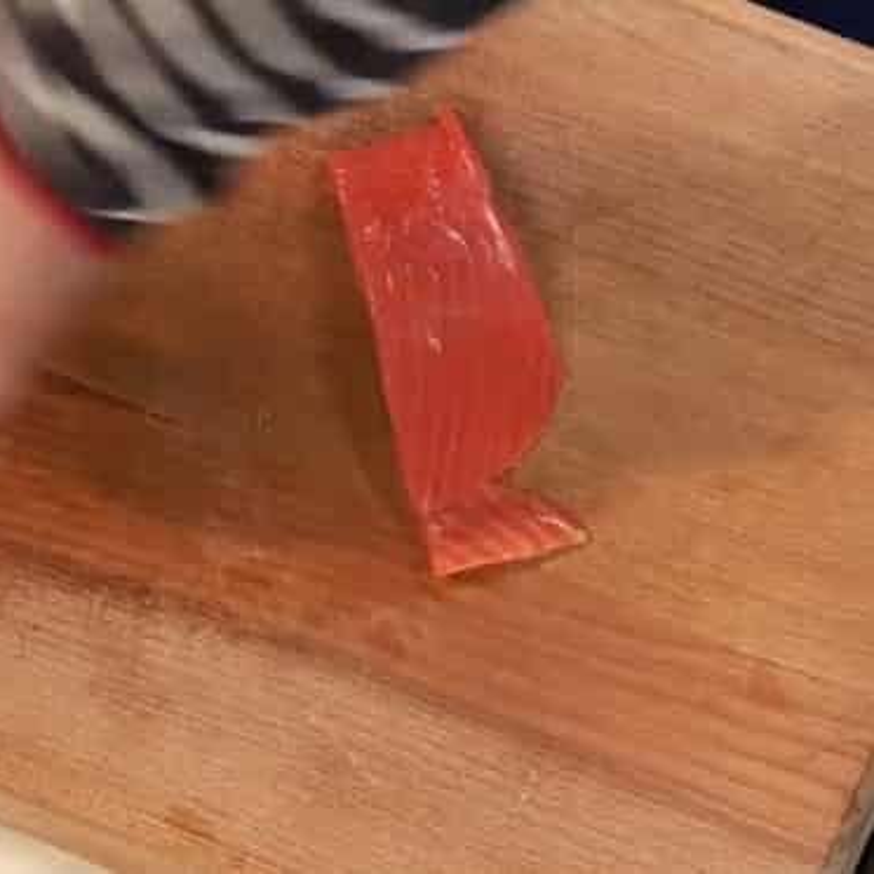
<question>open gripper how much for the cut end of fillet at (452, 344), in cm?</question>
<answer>From the image, the width of the cut end of fillet at (452, 344) is estimated at 4.5 cm.</answer>
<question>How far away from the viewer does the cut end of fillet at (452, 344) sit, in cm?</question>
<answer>Seen from the camera, the cut end of fillet at (452, 344) lies at a depth of 99.6 cm.</answer>
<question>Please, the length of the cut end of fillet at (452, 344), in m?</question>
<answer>Lengthwise, the cut end of fillet at (452, 344) comes in at around 0.115 m.</answer>
